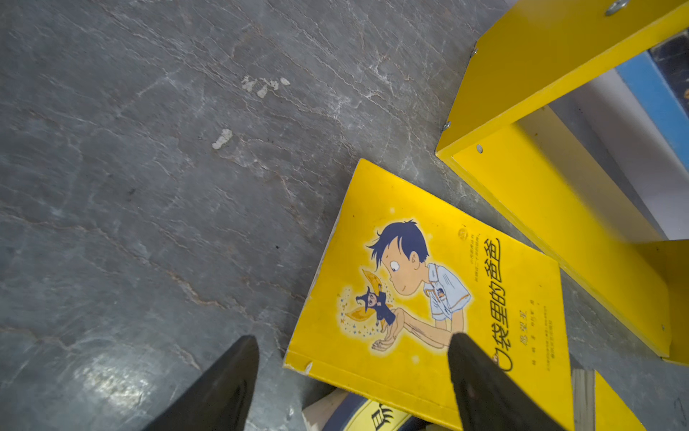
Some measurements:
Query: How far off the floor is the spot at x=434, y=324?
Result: 3.1cm
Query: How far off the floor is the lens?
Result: 17.9cm
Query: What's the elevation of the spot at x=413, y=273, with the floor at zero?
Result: 2.5cm
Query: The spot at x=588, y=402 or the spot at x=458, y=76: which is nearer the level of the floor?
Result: the spot at x=458, y=76
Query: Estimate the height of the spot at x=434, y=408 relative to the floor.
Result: 3.6cm
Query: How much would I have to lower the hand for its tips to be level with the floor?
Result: 8.4cm
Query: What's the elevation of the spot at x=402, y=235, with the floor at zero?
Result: 2.3cm
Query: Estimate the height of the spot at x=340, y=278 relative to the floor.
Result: 1.8cm
